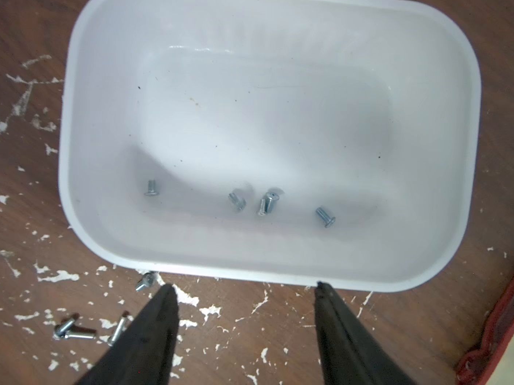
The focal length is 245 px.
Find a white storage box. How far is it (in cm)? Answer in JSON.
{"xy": [270, 276], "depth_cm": 14.7}
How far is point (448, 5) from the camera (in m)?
0.209
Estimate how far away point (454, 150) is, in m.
0.157
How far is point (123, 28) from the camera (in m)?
0.153
